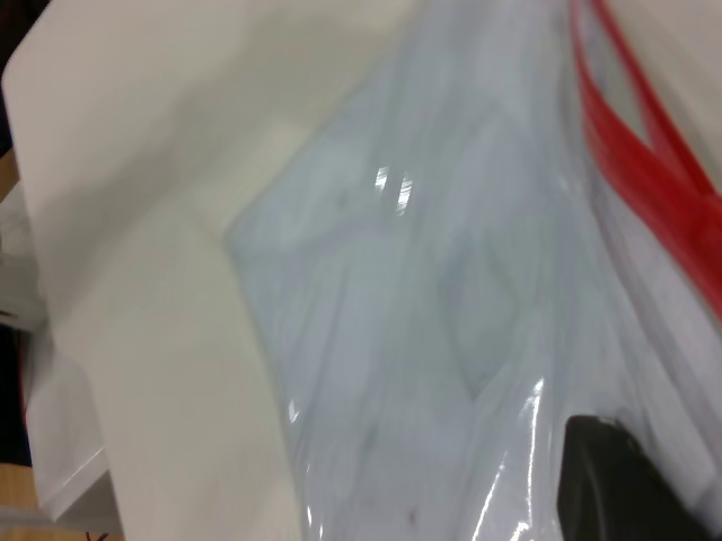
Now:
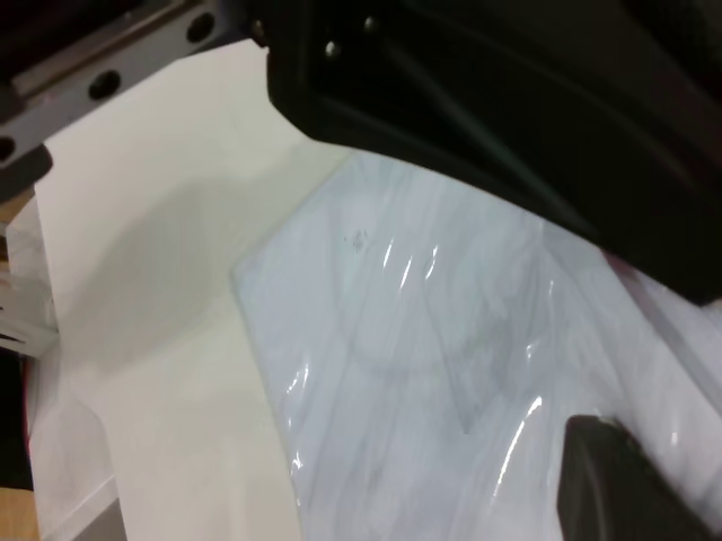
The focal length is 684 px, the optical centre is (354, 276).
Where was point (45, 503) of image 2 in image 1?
[43, 477]
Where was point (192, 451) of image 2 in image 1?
[170, 392]
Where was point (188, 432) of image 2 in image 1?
[167, 374]
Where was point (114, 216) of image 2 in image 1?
[93, 175]
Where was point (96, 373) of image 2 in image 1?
[79, 326]
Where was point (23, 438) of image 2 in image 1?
[19, 410]
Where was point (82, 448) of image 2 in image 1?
[77, 418]
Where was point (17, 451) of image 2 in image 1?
[13, 425]
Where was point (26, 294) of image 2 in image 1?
[18, 271]
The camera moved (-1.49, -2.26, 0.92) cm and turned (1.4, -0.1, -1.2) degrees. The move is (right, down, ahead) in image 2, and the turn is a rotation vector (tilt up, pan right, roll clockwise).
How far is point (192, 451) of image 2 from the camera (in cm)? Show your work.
In image 1: (170, 392)
Lens distortion: small
Without the rotation = (170, 392) rotated by (-1.4, 0.1, 1.2) degrees = (168, 405)
Disparity in y = 405 - 451 = -46 px
Pixels from centre = 405 - 276 = 129 px
Depth = (focal length * move down - pixels from centre * move ahead) / disparity = (684 * (-2.26) - 129 * 0.92) / (-46) = (-1545.84 - 118.68) / (-46) = -1664.52 / (-46) = 36.2 cm
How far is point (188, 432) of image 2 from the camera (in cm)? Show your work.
In image 1: (167, 374)
Lens distortion: small
Without the rotation = (167, 374) rotated by (-1.4, 0.1, 1.2) degrees = (165, 387)
Disparity in y = 387 - 432 = -45 px
Pixels from centre = 387 - 276 = 111 px
Depth = (focal length * move down - pixels from centre * move ahead) / disparity = (684 * (-2.26) - 111 * 0.92) / (-45) = (-1545.84 - 102.12) / (-45) = -1647.96 / (-45) = 36.6 cm
